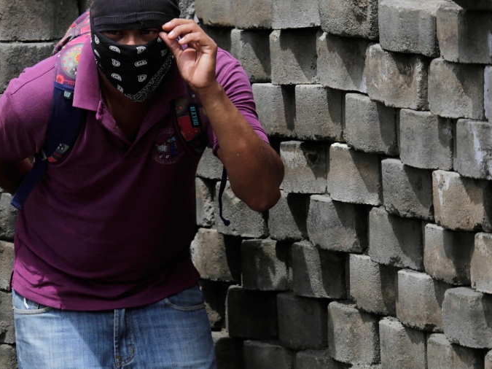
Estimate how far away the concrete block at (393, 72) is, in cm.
896.1
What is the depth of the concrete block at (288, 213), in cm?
1090.6
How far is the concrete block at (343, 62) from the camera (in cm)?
983.6
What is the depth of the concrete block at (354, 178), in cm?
995.3
